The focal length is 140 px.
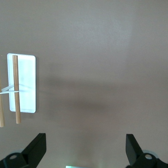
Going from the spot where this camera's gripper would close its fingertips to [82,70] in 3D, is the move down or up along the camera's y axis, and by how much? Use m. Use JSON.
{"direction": "up", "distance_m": 0.117}

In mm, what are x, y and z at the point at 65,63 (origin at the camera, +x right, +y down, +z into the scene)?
(-73, -81, 548)

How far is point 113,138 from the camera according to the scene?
61.6 cm

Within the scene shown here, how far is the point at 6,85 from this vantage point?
583mm

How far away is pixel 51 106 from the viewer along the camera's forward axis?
0.593 m

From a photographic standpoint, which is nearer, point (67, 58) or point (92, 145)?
point (67, 58)

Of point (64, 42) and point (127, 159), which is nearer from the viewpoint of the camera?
point (64, 42)

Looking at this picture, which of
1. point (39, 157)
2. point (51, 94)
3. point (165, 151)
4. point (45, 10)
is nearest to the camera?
point (39, 157)

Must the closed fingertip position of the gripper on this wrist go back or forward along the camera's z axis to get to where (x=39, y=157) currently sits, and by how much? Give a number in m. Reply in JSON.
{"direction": "back", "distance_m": 0.027}

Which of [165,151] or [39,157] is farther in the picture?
[165,151]

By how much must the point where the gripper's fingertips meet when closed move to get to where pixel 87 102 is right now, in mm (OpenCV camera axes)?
(15, 13, 417)

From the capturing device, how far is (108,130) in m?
0.607

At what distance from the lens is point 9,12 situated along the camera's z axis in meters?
0.518

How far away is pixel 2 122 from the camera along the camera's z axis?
476mm

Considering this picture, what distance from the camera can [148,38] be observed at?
20.10 inches

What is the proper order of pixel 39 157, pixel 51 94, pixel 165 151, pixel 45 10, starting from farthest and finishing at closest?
pixel 165 151, pixel 51 94, pixel 45 10, pixel 39 157

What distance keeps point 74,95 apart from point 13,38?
32.1 cm

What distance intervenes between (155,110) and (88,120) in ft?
0.981

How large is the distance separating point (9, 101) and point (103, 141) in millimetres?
451

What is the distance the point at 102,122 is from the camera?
0.600 meters

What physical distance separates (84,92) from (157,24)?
0.390 meters

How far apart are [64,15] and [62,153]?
23.57 inches

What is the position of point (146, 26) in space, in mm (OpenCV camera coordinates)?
(238, -221, 501)

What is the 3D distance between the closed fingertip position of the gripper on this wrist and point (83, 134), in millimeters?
482

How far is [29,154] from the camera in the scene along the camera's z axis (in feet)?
0.387

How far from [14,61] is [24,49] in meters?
0.111

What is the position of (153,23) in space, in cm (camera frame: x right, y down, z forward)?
(26.5, -23.1, 49.7)
